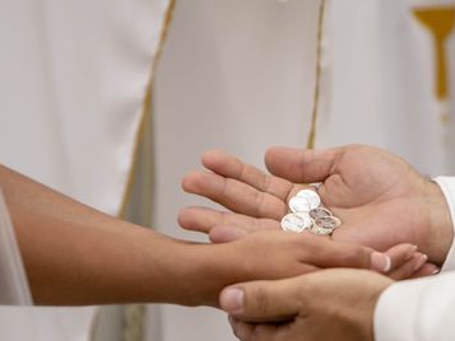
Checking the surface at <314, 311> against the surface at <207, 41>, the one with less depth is the surface at <314, 311>.
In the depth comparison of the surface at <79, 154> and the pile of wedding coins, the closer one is the pile of wedding coins.
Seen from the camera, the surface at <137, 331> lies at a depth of one hundred seventy centimetres.
